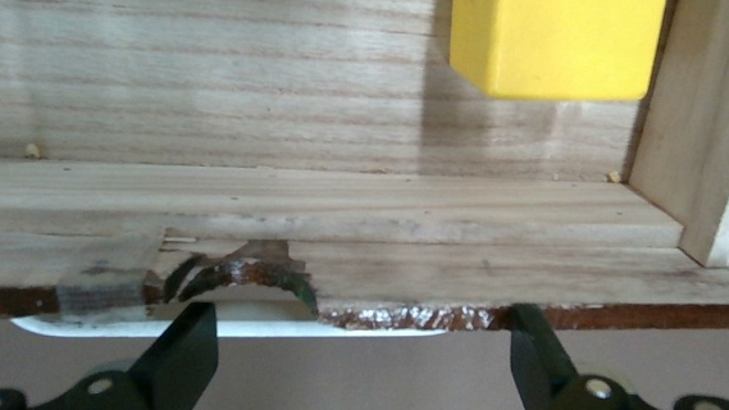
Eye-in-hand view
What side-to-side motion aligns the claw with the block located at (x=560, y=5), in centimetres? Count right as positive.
5.6
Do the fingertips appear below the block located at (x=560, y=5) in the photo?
yes
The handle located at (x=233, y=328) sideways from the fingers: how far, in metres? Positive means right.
-0.036
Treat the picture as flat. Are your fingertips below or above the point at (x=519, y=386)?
above
